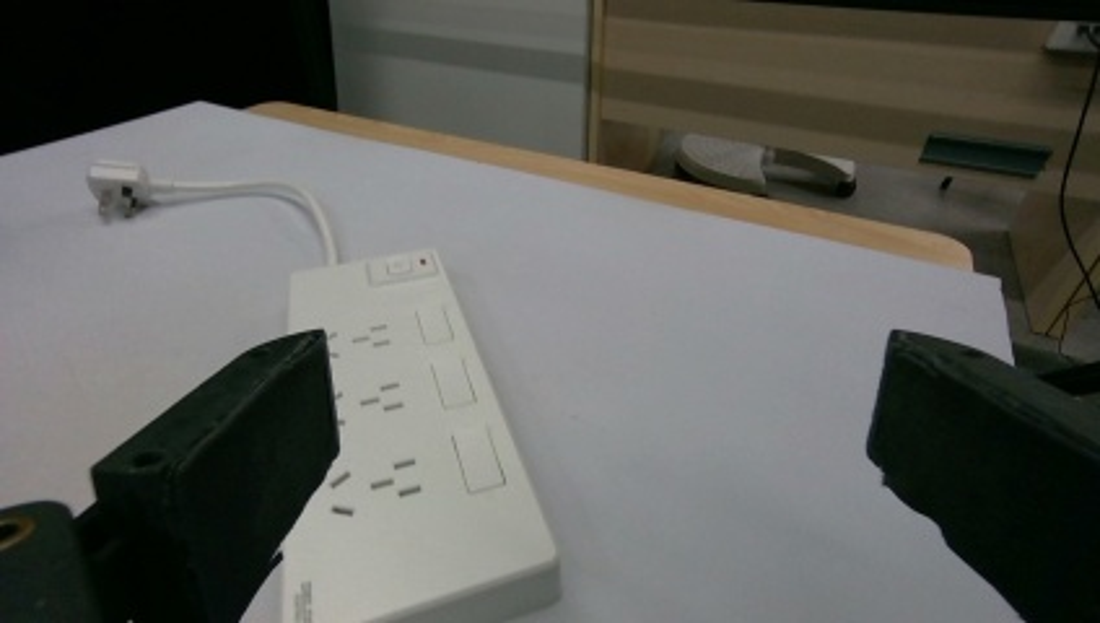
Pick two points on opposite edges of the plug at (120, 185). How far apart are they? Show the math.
Real size: about 3.5 cm
Opposite edges: (120, 162), (120, 208)
Apparent size = 208 - 162 = 46 px
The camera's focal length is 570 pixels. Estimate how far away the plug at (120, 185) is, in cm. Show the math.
Depth = focal length * real size / apparent size = 570 * 3.5 / 46 = 43.4 cm
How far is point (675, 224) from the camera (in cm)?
41.8
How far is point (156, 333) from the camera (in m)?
0.31
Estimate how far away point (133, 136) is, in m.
0.58
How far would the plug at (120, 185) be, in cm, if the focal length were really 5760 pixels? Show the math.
Depth = focal length * real size / apparent size = 5760 * 3.5 / 46 = 438.3 cm
